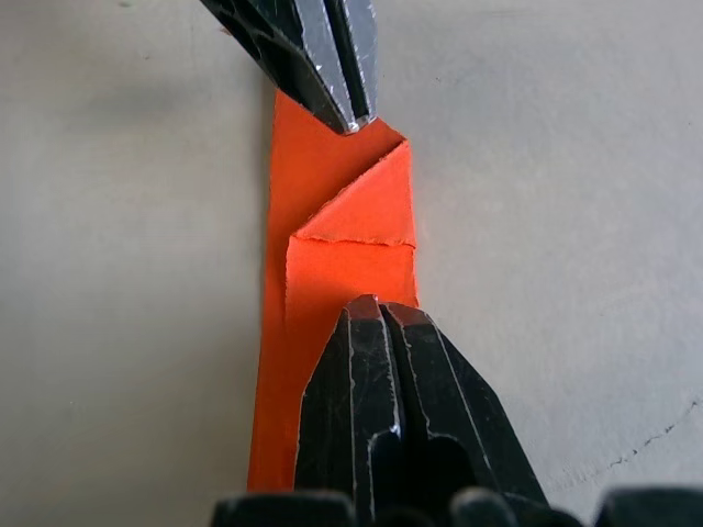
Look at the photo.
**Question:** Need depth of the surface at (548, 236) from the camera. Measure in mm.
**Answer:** 118

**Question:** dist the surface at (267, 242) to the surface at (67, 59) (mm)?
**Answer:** 84

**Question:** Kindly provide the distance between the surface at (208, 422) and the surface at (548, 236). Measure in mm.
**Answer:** 98

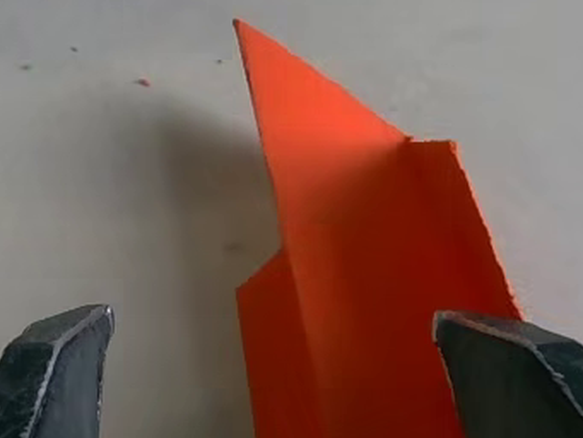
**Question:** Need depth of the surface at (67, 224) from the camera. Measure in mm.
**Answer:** 159

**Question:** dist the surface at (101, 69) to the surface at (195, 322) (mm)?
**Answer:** 87

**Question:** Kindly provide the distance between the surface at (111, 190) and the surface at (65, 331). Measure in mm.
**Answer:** 91

